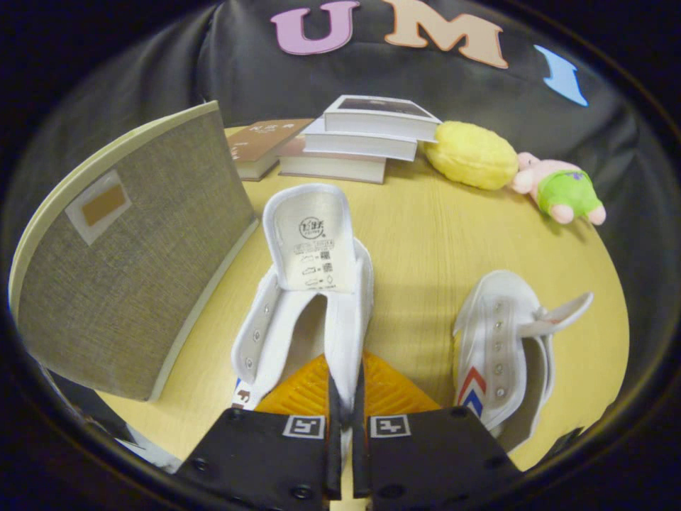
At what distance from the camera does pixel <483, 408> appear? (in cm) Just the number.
8.3
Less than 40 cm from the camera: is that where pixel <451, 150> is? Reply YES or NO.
YES
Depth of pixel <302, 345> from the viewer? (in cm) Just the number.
16.0
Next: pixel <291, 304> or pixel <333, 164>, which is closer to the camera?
pixel <291, 304>
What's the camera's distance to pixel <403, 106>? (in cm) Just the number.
33.7
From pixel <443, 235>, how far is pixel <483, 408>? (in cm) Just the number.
22.7
